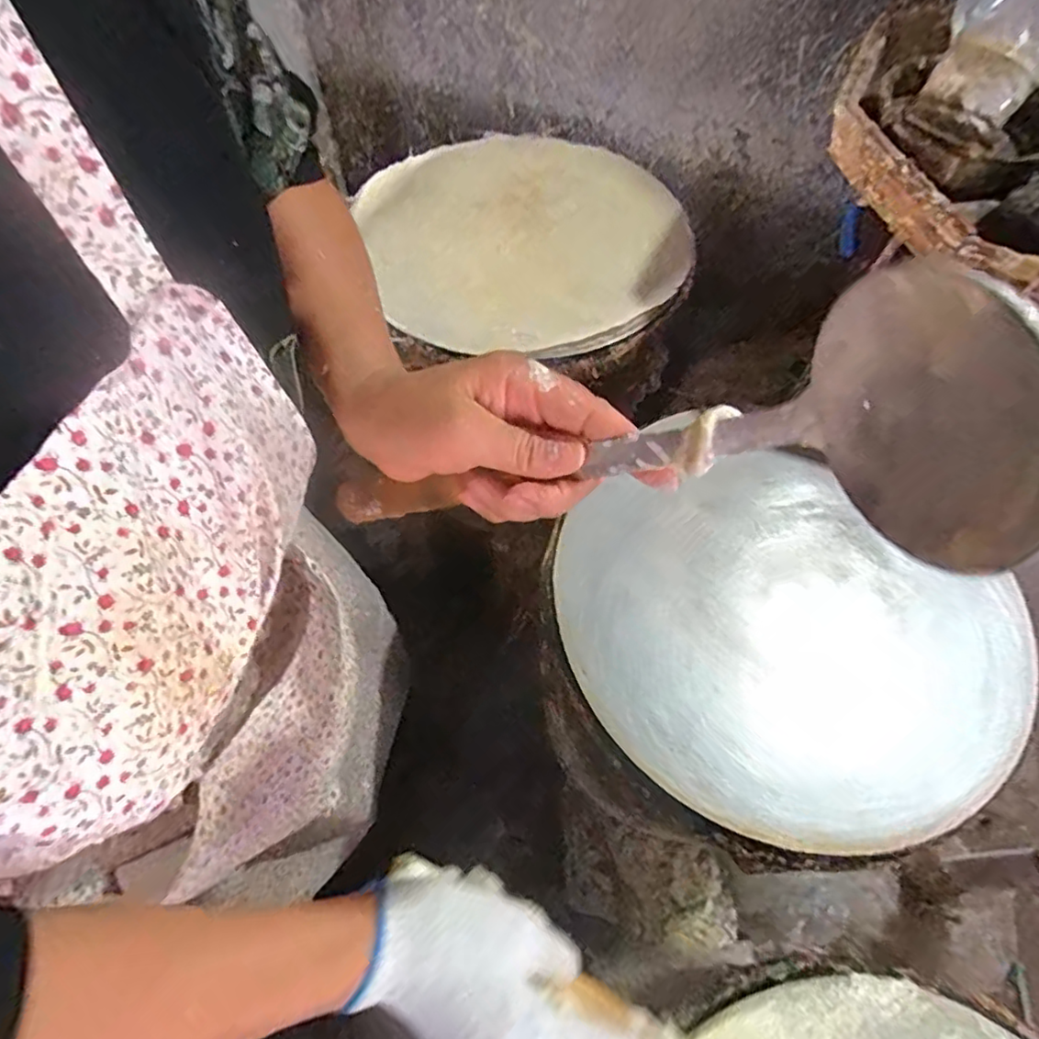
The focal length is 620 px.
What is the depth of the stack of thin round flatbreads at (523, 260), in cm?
71.9
